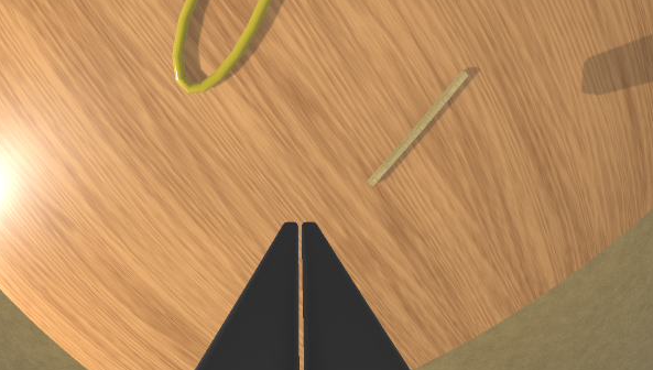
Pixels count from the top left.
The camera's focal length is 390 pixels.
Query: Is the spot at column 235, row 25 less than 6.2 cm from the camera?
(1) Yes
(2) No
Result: 2
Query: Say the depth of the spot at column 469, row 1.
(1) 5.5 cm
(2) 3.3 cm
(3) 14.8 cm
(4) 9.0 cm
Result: 3
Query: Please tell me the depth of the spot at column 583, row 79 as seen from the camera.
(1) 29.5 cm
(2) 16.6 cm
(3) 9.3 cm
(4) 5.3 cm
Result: 2
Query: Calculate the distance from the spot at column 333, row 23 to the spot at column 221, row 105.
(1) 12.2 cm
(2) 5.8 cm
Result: 2
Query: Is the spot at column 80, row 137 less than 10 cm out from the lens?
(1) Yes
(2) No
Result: 2
